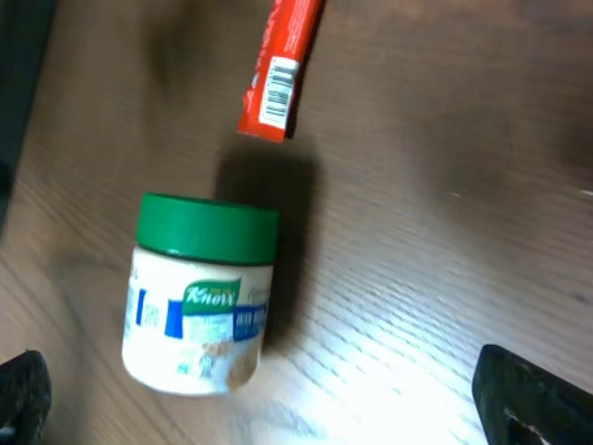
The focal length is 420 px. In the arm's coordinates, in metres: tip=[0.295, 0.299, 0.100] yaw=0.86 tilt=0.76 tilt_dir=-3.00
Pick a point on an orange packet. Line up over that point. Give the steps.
Orange packet: pixel (288, 34)
Spot straight below the gripper: (400, 322)
Offset right in the image: about -0.049 m
Offset up in the image: about 0.136 m
Image right, in the arm's axes = (cos(yaw), sin(yaw)) = (cos(0.86), sin(0.86)) = (0.652, 0.758)
Image up, in the arm's axes = (-sin(yaw), cos(yaw)) = (-0.758, 0.652)
Move = offset right * image right + offset up * image up = -0.049 * (0.652, 0.758) + 0.136 * (-0.758, 0.652) = (-0.135, 0.052) m
Goal = tip + move = (0.295, 0.299) + (-0.135, 0.052) = (0.160, 0.351) m
Length of the move = sqrt((-0.135)^2 + 0.052^2) = 0.145 m
Already lined up (within 0.02 m)? 0.145 >= 0.02, so no
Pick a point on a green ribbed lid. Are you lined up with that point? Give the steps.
Green ribbed lid: pixel (203, 229)
Spot straight below the gripper: (400, 322)
Offset right in the image: about -0.060 m
Offset up in the image: about 0.039 m
Image right, in the arm's axes = (cos(yaw), sin(yaw)) = (cos(0.86), sin(0.86)) = (0.652, 0.758)
Image up, in the arm's axes = (-sin(yaw), cos(yaw)) = (-0.758, 0.652)
Move = offset right * image right + offset up * image up = -0.060 * (0.652, 0.758) + 0.039 * (-0.758, 0.652) = (-0.069, -0.020) m
Goal = tip + move = (0.295, 0.299) + (-0.069, -0.020) = (0.226, 0.279) m
Length of the move = sqrt((-0.069)^2 + (-0.020)^2) = 0.072 m
Lined up (within 0.02 m)? 0.072 >= 0.02, so no
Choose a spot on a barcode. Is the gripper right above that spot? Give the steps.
Barcode: pixel (278, 86)
Spot straight below the gripper: (400, 322)
Offset right in the image: about -0.055 m
Offset up in the image: about 0.113 m
Image right, in the arm's axes = (cos(yaw), sin(yaw)) = (cos(0.86), sin(0.86)) = (0.652, 0.758)
Image up, in the arm's axes = (-sin(yaw), cos(yaw)) = (-0.758, 0.652)
Move = offset right * image right + offset up * image up = -0.055 * (0.652, 0.758) + 0.113 * (-0.758, 0.652) = (-0.122, 0.032) m
Goal = tip + move = (0.295, 0.299) + (-0.122, 0.032) = (0.173, 0.331) m
Length of the move = sqrt((-0.122)^2 + 0.032^2) = 0.126 m
Lined up (within 0.02 m)? 0.126 >= 0.02, so no
